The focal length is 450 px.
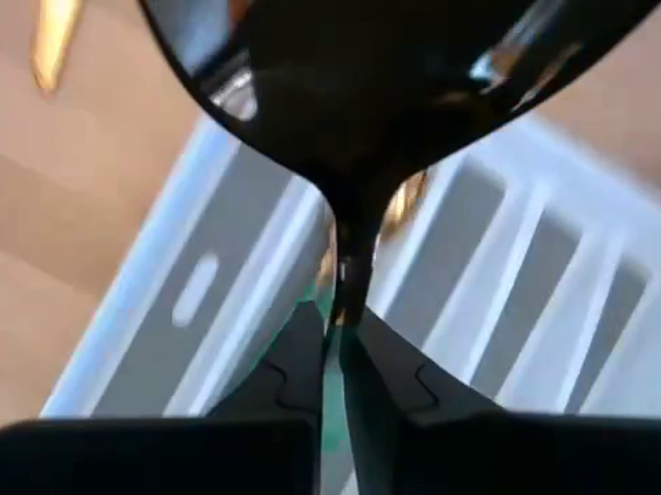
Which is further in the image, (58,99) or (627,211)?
(627,211)

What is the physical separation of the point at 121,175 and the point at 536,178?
0.228 m

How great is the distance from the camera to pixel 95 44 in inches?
9.02

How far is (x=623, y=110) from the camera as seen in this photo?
0.296 m

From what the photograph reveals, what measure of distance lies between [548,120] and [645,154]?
0.071 meters

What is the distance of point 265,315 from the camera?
256 mm

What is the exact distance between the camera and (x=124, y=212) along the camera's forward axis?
238 millimetres

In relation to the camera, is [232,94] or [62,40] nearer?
[232,94]

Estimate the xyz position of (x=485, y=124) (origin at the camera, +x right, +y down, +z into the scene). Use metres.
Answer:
(0.027, -0.021, 0.080)

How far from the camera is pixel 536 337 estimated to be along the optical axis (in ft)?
0.910

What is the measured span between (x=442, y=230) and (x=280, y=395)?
22.5 cm

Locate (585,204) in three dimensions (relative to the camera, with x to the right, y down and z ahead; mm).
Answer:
(145, -25, 268)

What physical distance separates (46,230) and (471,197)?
238mm

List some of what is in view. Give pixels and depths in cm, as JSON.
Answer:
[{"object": "spoon", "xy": [376, 83], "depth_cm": 7.6}, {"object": "tray", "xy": [197, 288], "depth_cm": 24.8}]

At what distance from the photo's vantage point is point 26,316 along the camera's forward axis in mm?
230

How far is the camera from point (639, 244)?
282 millimetres

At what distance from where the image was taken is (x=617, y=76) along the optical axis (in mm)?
294

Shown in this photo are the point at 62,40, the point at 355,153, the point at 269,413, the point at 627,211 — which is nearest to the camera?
the point at 269,413
